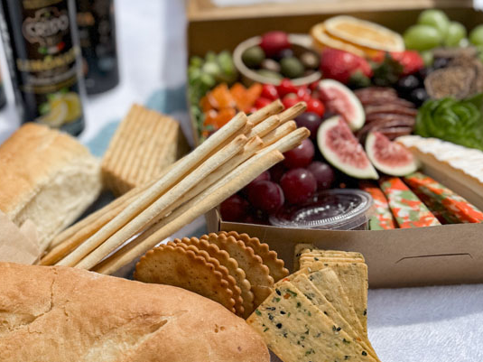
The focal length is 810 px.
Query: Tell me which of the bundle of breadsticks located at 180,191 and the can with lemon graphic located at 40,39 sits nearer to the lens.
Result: bundle of breadsticks
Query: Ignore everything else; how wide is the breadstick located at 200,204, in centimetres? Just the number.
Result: 1.1
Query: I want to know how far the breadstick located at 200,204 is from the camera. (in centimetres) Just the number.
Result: 50.0
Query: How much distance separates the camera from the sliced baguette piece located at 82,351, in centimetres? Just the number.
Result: 44.2
